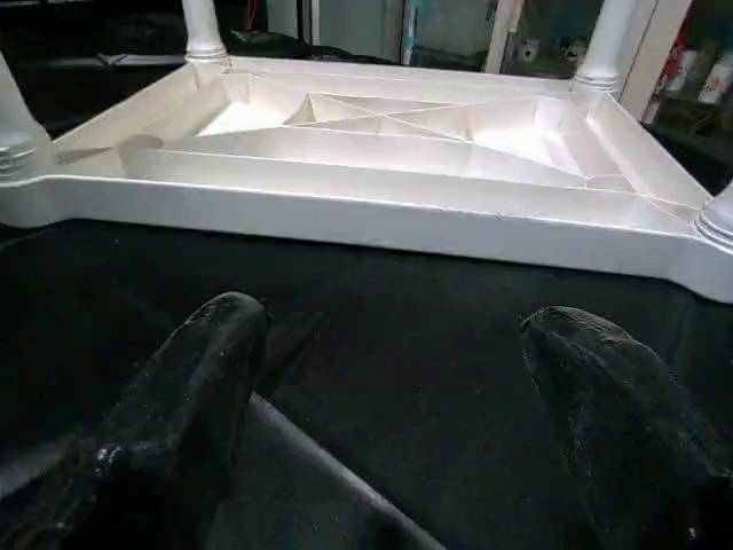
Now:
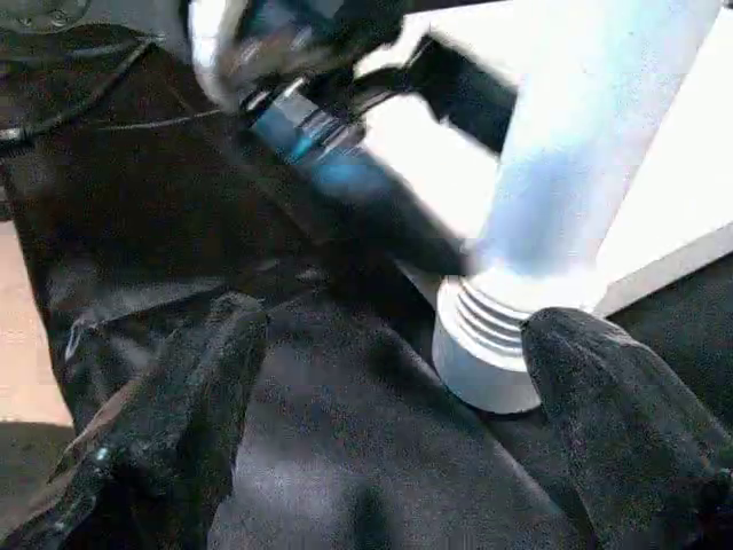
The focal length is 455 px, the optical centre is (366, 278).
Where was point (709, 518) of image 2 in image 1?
on the gripper
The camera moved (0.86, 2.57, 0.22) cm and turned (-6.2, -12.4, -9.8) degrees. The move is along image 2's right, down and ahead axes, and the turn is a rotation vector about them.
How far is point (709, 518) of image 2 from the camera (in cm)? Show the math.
Same point in image 1: it moves with the camera, so can't triangulate
Depth ~ 5.6 cm
